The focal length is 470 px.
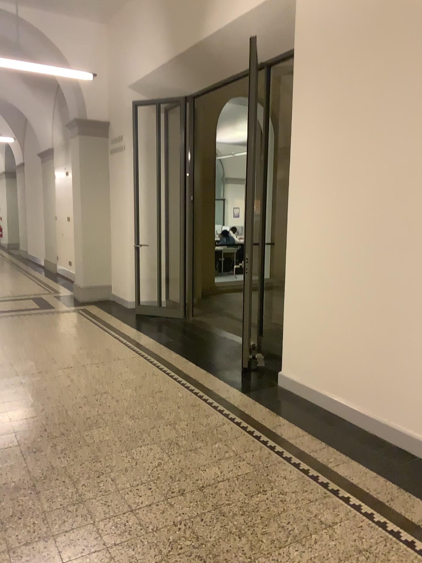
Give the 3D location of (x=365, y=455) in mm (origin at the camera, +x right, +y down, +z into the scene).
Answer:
(997, 1159, 3023)

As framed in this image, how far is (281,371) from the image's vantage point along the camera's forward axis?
428 cm

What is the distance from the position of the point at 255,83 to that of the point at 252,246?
4.92 ft

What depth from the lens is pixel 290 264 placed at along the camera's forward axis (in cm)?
402

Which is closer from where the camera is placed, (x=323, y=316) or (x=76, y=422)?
(x=76, y=422)

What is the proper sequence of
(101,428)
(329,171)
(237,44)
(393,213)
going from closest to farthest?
(393,213), (101,428), (329,171), (237,44)

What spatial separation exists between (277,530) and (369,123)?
8.50 ft

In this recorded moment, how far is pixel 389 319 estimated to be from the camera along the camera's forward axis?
3.20 meters

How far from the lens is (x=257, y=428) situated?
134 inches

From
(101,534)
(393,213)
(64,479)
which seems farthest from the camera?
(393,213)

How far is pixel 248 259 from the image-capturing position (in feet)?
14.6

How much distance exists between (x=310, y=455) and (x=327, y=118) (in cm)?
243

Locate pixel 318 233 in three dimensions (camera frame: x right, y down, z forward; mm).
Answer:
(870, -338, 3758)

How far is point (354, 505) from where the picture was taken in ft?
8.22

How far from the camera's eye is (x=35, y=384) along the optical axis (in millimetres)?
4137

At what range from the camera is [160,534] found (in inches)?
89.1

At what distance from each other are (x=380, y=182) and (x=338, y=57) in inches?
40.3

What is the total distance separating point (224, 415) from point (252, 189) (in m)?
2.07

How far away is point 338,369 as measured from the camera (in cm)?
363

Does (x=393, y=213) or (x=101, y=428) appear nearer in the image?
(x=393, y=213)

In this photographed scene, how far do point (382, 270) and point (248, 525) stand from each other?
1.85m

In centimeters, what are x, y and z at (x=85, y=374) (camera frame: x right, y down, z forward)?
(-117, 93, 443)

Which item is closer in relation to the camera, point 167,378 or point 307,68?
point 307,68
